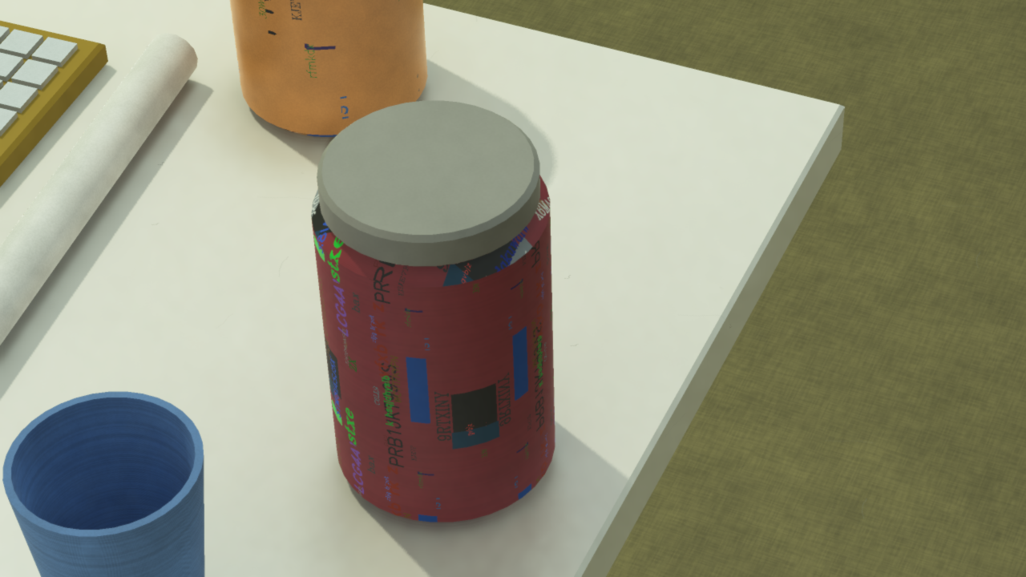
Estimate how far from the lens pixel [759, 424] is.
190.3 cm
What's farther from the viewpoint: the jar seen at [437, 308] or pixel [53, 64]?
Pixel [53, 64]
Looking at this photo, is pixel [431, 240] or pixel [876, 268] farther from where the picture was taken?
Pixel [876, 268]
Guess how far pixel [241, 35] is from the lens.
110.3 cm
